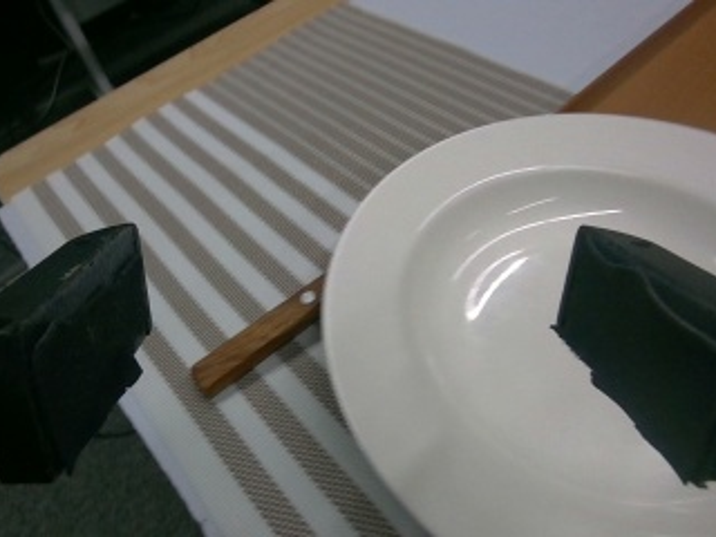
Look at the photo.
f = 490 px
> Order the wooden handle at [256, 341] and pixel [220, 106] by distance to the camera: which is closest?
wooden handle at [256, 341]
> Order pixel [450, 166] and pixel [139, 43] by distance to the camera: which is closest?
pixel [450, 166]
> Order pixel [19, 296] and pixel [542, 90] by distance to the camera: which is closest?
pixel [19, 296]
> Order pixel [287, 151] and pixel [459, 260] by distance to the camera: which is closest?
pixel [459, 260]
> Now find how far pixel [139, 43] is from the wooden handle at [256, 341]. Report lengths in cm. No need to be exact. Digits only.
170
